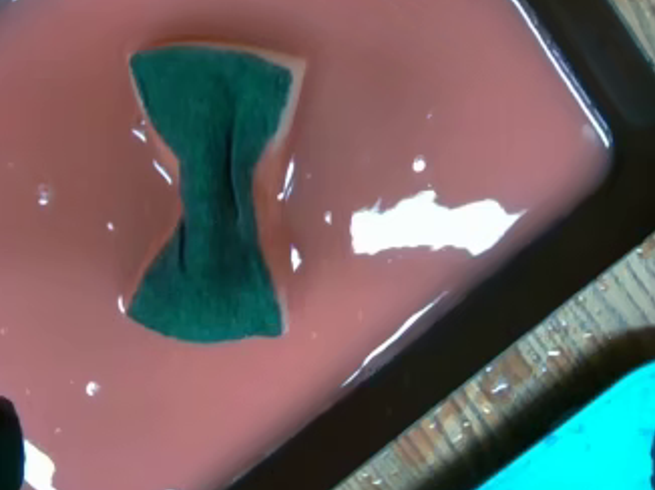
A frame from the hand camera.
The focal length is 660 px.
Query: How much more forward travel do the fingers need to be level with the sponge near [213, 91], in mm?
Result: Roughly 110 mm
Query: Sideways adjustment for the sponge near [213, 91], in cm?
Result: 3.5 cm left
